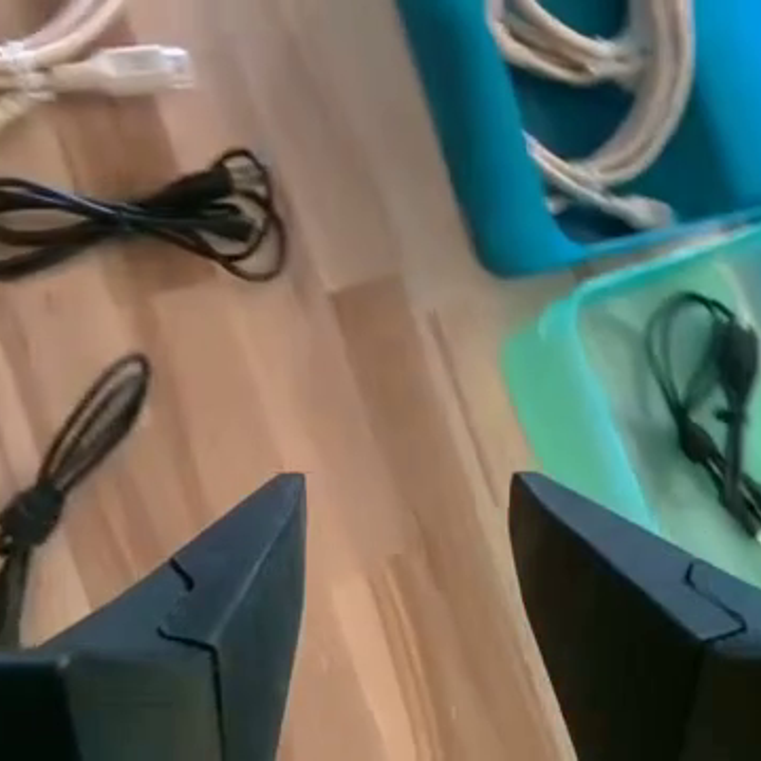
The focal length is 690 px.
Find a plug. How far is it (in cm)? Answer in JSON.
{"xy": [140, 70], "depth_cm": 27.8}
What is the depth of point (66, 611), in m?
0.253
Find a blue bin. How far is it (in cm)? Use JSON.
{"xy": [747, 161], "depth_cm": 37.7}
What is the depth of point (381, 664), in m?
0.292
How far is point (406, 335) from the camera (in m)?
0.321
